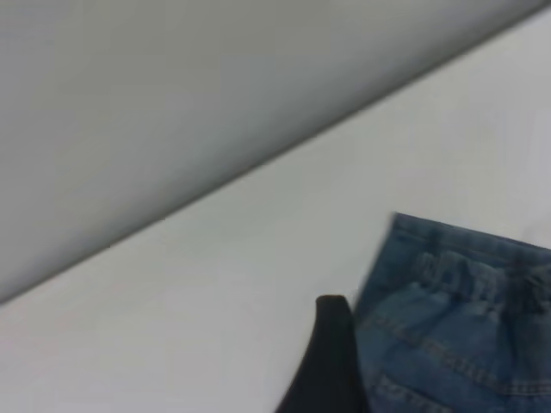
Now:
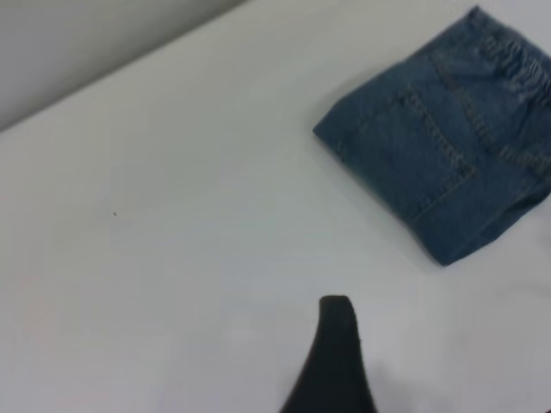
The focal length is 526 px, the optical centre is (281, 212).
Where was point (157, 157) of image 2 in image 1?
[161, 343]
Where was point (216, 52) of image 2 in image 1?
[237, 211]
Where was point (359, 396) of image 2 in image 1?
on the gripper
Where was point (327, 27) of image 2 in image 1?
[366, 184]
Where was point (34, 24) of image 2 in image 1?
[25, 193]
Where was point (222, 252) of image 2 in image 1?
out of view
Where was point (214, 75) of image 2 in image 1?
[234, 239]
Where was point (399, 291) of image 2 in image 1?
out of view
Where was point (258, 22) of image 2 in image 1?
[286, 177]
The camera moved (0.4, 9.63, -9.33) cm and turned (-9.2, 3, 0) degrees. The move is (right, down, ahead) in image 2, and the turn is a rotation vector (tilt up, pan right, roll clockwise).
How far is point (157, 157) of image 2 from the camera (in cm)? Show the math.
In image 1: (161, 343)
Lens distortion: small
Without the rotation = (161, 343) rotated by (9.2, -3, 0) degrees = (135, 257)
Shift in y = 257 - 157 = 100 px
Pixels from centre = 257 - 212 = 45 px
Depth = (focal length × move down - pixels from centre × move ahead) / shift = (526 × 9.63 - 45 × (-9.33)) / 100 = (5065.38 - (-419.85)) / 100 = 5485.23 / 100 = 54.9 cm
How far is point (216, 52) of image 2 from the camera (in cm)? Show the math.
In image 1: (237, 211)
Lens distortion: small
Without the rotation = (237, 211) rotated by (9.2, -3, 0) degrees = (208, 126)
Shift in y = 126 - 52 = 74 px
Pixels from centre = 126 - 212 = -86 px
Depth = (focal length × move down - pixels from centre × move ahead) / shift = (526 × 9.63 - (-86) × (-9.33)) / 74 = (5065.38 - 802.38) / 74 = 4263 / 74 = 57.6 cm
